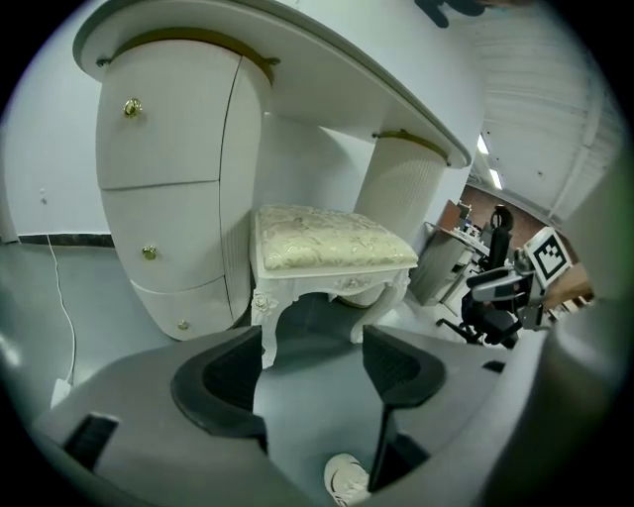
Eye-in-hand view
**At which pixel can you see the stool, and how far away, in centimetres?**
(326,256), 22.1 centimeters

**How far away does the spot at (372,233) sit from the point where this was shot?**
33.4 centimeters

